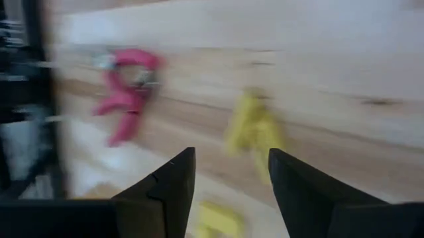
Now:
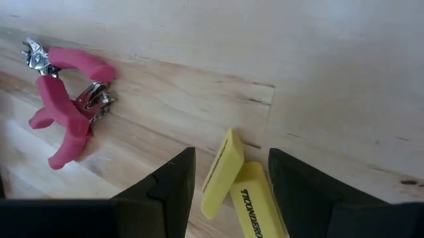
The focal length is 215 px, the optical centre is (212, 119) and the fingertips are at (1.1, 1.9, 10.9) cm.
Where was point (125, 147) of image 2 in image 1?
[168, 121]
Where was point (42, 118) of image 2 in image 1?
[103, 106]
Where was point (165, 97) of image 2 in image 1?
[198, 74]
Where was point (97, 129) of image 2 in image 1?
[145, 110]
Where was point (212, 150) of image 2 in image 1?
[234, 108]
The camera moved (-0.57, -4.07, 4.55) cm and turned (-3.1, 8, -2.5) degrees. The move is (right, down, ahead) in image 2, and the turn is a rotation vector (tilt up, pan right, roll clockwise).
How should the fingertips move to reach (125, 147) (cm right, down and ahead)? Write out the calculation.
Same point in image 1: (168, 121)
Lens distortion: small
With the camera's turn undone = (168, 121) rotated by (3.1, -8, 2.5) degrees = (136, 107)
Shift in y = 107 - 147 = -40 px
Pixels from centre = 107 - 119 = -12 px
Depth = (focal length * move down - pixels from centre * move ahead) / shift = (215 * (-4.07) - (-12) * 4.55) / (-40) = (-875.05 - (-54.6)) / (-40) = -820.45 / (-40) = 20.5 cm
Right of the camera = (x - centre x) * depth / focal length = (125 - 212) * 20.5 / 215 = -8.3 cm
Down from the camera = (y - centre y) * depth / focal length = (147 - 119) * 20.5 / 215 = 2.7 cm
From the fingertips = (right, down, depth) - fingertips = (-8.3, 2.7, 20.5) - (1.1, 1.9, 10.9) = (-9.4, 0.8, 9.6) cm
If I closed now, would that point be between the fingertips? no
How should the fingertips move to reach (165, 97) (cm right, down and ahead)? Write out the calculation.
Same point in image 1: (198, 74)
Lens distortion: small
With the camera's turn undone = (198, 74) rotated by (3.1, -8, 2.5) degrees = (169, 59)
Shift in y = 59 - 97 = -38 px
Pixels from centre = 59 - 119 = -60 px
Depth = (focal length * move down - pixels from centre * move ahead) / shift = (215 * (-4.07) - (-60) * 4.55) / (-38) = (-875.05 - (-273)) / (-38) = -602.05 / (-38) = 15.8 cm
Right of the camera = (x - centre x) * depth / focal length = (165 - 212) * 15.8 / 215 = -3.5 cm
Down from the camera = (y - centre y) * depth / focal length = (97 - 119) * 15.8 / 215 = -1.6 cm
From the fingertips = (right, down, depth) - fingertips = (-3.5, -1.6, 15.8) - (1.1, 1.9, 10.9) = (-4.6, -3.5, 4.9) cm
If I closed now, would that point be between the fingertips? no
